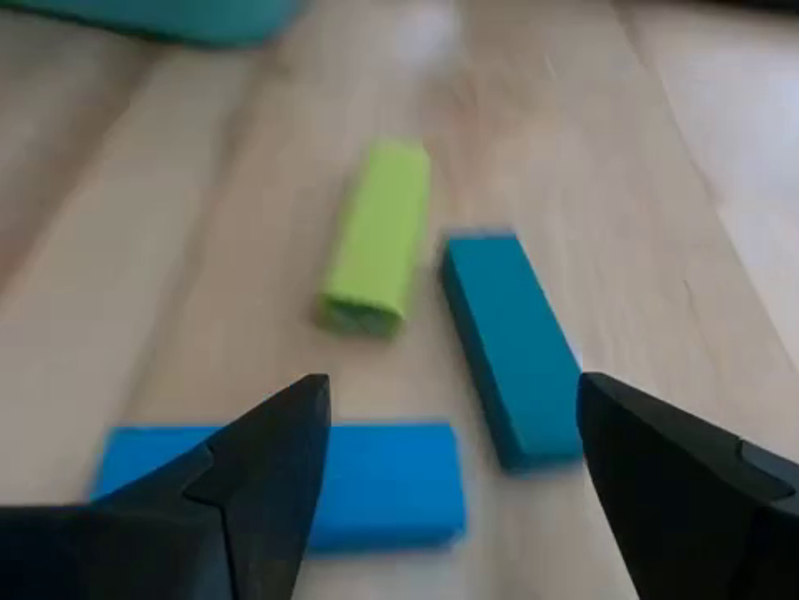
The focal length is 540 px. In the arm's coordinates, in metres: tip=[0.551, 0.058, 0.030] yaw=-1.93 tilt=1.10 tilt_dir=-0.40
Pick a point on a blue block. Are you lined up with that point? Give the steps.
Blue block: pixel (520, 357)
Spot straight below the gripper: (438, 442)
Gap right in the image ≈ 0.022 m
Gap up in the image ≈ 0.026 m
Image right, in the arm's axes = (cos(yaw), sin(yaw)) = (cos(-1.93), sin(-1.93)) = (-0.352, -0.936)
Image up, in the arm's axes = (-sin(yaw), cos(yaw)) = (0.936, -0.352)
Move = gap right · image right + gap up · image up = 0.022 · (-0.352, -0.936) + 0.026 · (0.936, -0.352) = (0.017, -0.030) m
Target = tip + move = (0.551, 0.058) + (0.017, -0.030) = (0.568, 0.028) m
Distance to move = √(0.017² + (-0.030)²) = 0.034 m
Lined up (within 0.02 m)? 0.034 ≥ 0.02, so no
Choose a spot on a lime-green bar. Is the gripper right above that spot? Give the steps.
Lime-green bar: pixel (372, 267)
Spot straight below the gripper: (438, 442)
Gap right in the image ≈ -0.017 m
Gap up in the image ≈ 0.051 m
Image right, in the arm's axes = (cos(yaw), sin(yaw)) = (cos(-1.93), sin(-1.93)) = (-0.352, -0.936)
Image up, in the arm's axes = (-sin(yaw), cos(yaw)) = (0.936, -0.352)
Move = gap right · image right + gap up · image up = -0.017 · (-0.352, -0.936) + 0.051 · (0.936, -0.352) = (0.054, -0.002) m
Target = tip + move = (0.551, 0.058) + (0.054, -0.002) = (0.605, 0.056) m
Distance to move = √(0.054² + (-0.002)²) = 0.054 m
Lined up (within 0.02 m)? 0.054 ≥ 0.02, so no
